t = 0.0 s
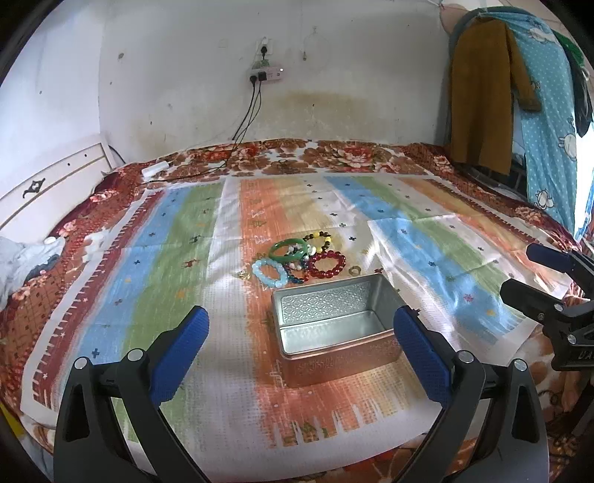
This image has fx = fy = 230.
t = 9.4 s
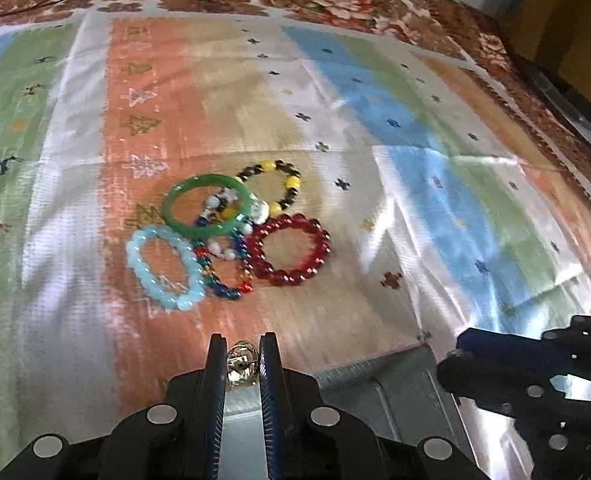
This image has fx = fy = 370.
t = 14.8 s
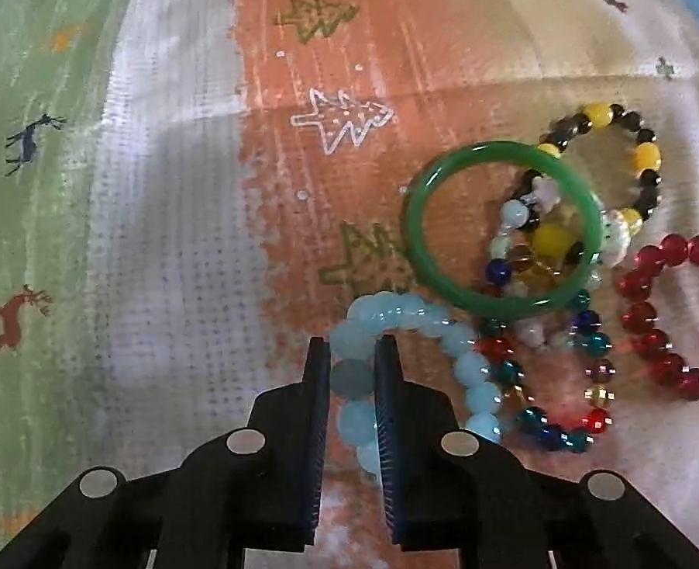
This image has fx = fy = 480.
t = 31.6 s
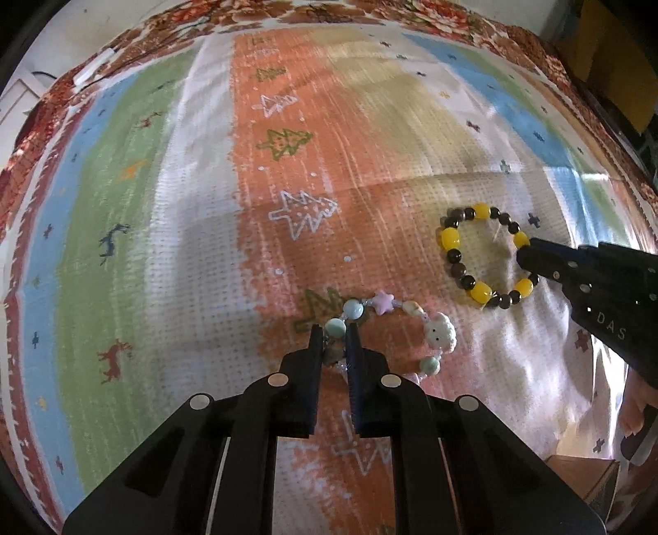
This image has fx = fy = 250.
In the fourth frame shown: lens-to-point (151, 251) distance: 0.131 m
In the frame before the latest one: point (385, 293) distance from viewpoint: 0.152 m
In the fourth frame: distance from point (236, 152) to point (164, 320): 0.130 m
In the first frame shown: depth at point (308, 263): 0.408 m
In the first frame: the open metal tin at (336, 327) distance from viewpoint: 0.286 m
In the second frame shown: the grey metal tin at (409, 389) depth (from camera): 0.208 m
